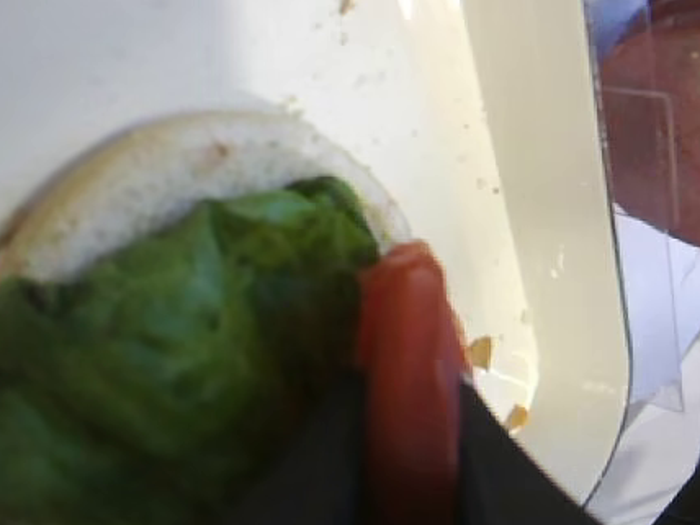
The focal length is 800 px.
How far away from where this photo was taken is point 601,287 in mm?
203

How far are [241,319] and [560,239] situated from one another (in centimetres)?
11.2

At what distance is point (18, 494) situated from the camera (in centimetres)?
10.0

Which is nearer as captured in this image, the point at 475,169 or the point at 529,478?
the point at 529,478

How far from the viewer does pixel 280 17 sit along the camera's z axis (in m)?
0.135

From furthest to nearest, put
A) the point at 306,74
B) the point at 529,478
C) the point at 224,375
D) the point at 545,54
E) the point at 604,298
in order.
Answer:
the point at 604,298 > the point at 545,54 > the point at 306,74 > the point at 224,375 > the point at 529,478

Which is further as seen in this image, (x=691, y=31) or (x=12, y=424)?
(x=691, y=31)

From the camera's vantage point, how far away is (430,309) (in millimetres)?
101

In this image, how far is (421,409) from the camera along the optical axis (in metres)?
0.097

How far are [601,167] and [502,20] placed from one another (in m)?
0.041

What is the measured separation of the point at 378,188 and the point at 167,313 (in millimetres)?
68

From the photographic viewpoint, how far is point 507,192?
0.644 ft

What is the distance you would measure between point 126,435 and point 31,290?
0.071ft

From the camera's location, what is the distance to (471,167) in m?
0.185

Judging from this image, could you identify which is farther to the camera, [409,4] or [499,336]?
[499,336]

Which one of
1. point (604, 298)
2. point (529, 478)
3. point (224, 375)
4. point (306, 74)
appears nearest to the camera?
point (529, 478)

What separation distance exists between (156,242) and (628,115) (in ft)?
0.429

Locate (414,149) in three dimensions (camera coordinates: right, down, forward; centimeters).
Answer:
(1.4, -2.4, 16.9)

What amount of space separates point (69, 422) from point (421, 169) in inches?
3.75

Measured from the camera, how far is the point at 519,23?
0.167 metres

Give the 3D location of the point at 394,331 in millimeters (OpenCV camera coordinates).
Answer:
(6, 9, 100)

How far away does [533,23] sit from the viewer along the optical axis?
0.543 feet

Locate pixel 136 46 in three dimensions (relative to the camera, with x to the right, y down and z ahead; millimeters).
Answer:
(-31, -31, 118)
